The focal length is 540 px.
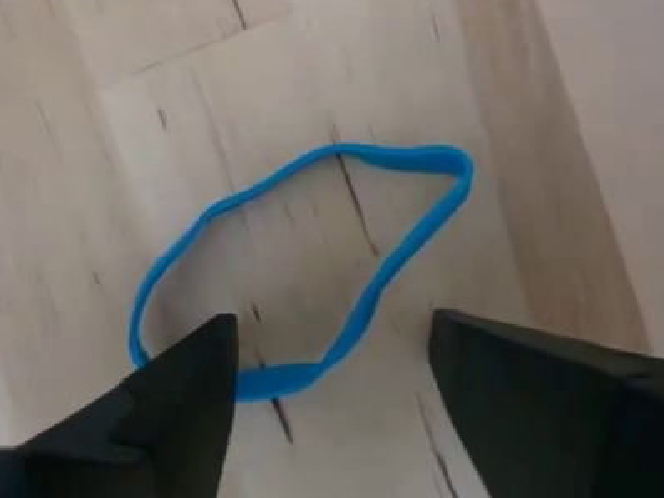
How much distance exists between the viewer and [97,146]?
10.5 centimetres

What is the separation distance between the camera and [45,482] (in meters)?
0.03

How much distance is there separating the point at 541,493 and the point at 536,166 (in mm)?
60

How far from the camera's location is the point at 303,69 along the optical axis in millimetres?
104

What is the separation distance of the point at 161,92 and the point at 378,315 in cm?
6.2

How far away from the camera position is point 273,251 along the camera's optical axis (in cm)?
10.8

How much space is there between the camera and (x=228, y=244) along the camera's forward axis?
0.11 meters

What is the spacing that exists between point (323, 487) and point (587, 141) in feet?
0.28

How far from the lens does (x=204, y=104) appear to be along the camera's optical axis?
0.10 metres

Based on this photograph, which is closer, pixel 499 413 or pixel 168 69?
pixel 499 413

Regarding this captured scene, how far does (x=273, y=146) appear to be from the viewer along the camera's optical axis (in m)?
0.11

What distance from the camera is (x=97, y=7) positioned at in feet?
0.34

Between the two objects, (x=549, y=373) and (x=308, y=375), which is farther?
(x=308, y=375)

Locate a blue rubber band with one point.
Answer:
(305, 263)

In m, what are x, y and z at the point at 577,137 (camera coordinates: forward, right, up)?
(0.107, 0.046, 0.021)

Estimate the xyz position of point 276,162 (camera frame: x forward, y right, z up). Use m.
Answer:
(0.106, -0.011, 0.017)
